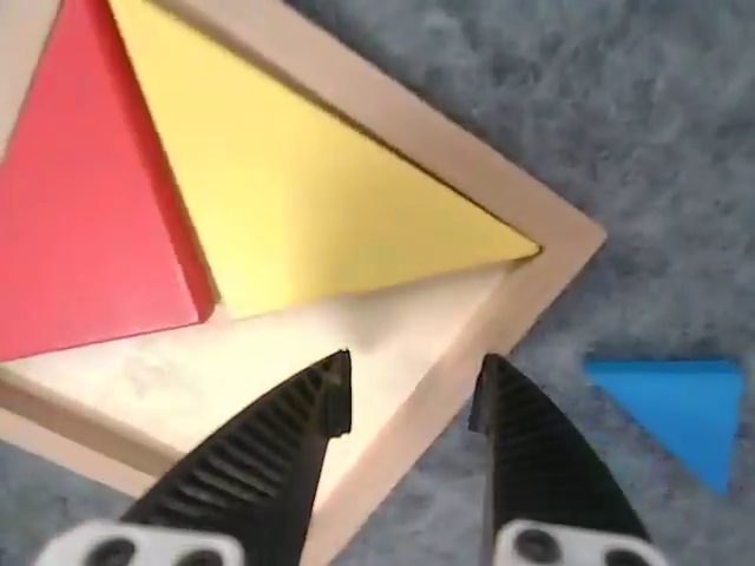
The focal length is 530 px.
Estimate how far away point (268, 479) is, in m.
0.086
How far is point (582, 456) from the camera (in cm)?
9.2
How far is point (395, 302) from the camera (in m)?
0.123
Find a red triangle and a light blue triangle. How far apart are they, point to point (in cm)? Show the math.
Red triangle: pixel (84, 225), depth ≈ 11.0 cm
Light blue triangle: pixel (680, 407), depth ≈ 12.4 cm
Difference across the image ≈ 13.6 cm
Depth difference = 12.4 - 11.0 = 1.4 cm
Straight-line distance = sqrt(difference across the image^2 + depth difference^2) = sqrt(13.6^2 + 1.4^2) = 13.7 cm
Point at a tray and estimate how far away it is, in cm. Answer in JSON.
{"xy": [556, 254], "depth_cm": 11.2}
